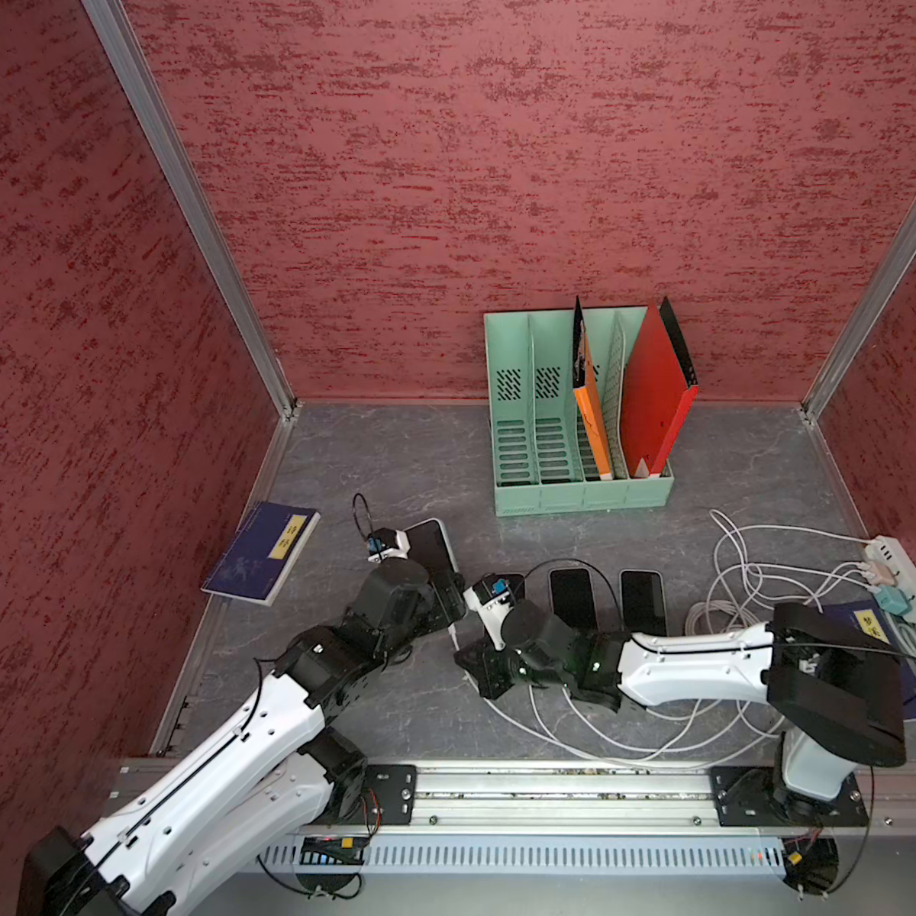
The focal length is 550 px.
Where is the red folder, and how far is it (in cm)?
(655, 420), 92.5 cm
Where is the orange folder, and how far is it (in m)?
(584, 385), 0.829 m
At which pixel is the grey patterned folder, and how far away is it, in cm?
(617, 344), 104.9 cm
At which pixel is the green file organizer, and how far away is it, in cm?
(544, 462), 112.8 cm
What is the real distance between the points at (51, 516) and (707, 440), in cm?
109.0
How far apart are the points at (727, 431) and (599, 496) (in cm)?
36.9
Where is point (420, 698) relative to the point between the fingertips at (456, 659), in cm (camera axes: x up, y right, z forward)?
-7.5, -6.0, 4.7
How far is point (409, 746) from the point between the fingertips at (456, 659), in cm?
14.3
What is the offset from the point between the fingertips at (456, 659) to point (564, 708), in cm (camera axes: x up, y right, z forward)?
-8.7, 15.8, 3.7
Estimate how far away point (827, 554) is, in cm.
100.5
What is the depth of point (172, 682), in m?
0.895
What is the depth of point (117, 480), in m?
0.762
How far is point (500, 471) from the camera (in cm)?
110.7
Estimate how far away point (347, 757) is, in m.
0.666
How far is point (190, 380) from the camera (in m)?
0.929
